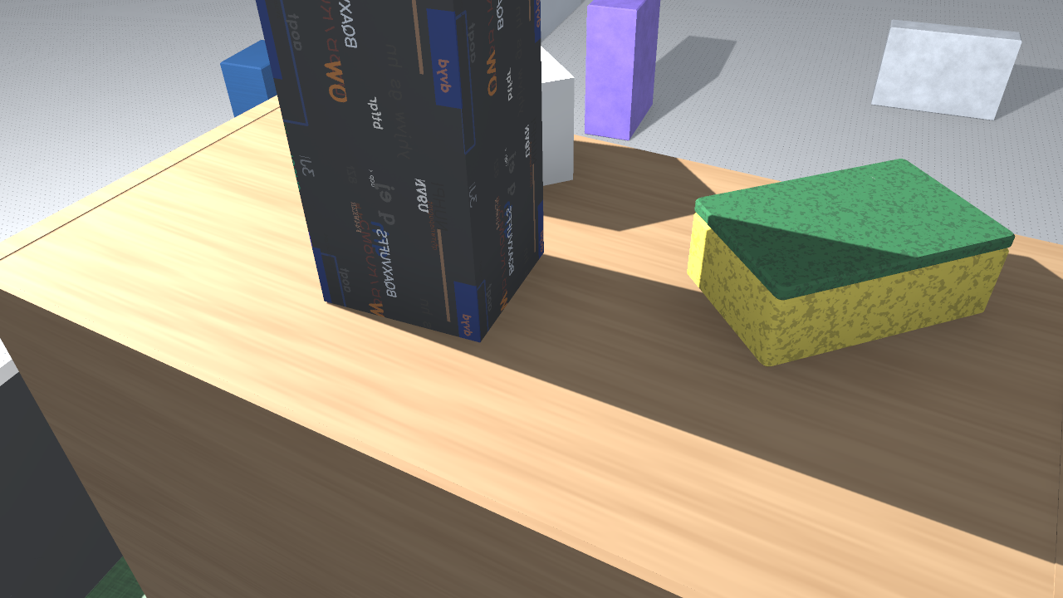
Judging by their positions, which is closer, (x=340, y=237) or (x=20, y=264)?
(x=340, y=237)

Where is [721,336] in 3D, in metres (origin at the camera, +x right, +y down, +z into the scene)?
(0.078, 0.016, 0.331)

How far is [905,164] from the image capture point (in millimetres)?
360

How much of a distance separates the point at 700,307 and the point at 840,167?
101.80 inches

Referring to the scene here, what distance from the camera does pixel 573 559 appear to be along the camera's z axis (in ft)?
0.840

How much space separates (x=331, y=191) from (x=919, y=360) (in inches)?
9.47

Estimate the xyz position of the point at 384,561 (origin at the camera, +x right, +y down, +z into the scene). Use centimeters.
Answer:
(-6.0, 10.7, 32.7)

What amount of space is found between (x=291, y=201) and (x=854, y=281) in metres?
0.281

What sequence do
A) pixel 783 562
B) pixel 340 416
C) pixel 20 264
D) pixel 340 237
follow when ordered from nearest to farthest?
pixel 783 562, pixel 340 416, pixel 340 237, pixel 20 264

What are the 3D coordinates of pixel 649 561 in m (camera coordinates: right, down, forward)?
(0.037, 0.081, 0.248)

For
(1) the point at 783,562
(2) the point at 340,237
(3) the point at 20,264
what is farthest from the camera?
(3) the point at 20,264

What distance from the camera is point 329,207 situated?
0.318 meters

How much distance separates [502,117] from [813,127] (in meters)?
2.895

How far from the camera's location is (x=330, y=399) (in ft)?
1.006

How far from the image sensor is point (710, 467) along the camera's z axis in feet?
0.909

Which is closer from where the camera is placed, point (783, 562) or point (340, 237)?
point (783, 562)

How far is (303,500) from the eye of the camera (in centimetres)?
33.3

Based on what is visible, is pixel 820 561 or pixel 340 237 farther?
pixel 340 237

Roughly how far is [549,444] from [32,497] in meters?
0.675

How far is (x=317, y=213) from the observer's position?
323 mm

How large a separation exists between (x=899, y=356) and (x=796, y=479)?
8.3 centimetres

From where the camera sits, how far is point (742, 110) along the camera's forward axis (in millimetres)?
3063

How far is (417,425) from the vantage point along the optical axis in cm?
29.5
